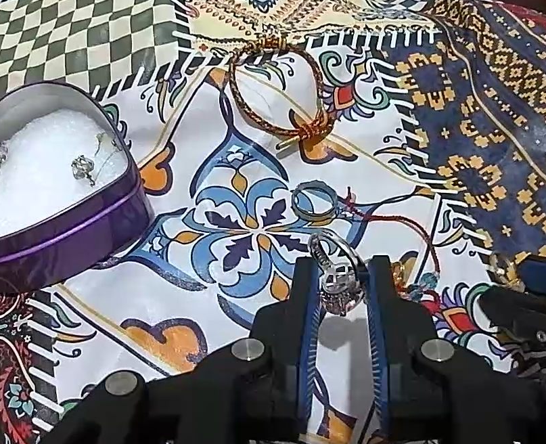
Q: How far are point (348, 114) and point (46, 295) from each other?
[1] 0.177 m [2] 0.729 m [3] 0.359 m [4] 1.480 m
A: [1]
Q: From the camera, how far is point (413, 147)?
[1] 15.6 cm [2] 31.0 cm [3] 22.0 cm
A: [3]
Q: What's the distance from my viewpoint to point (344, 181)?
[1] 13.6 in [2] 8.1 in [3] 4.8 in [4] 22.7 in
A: [2]
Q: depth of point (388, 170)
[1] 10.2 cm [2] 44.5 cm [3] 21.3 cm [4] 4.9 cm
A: [3]
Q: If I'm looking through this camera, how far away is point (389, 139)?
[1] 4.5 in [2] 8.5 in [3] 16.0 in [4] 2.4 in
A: [2]
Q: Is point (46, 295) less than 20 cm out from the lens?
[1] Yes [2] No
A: [1]
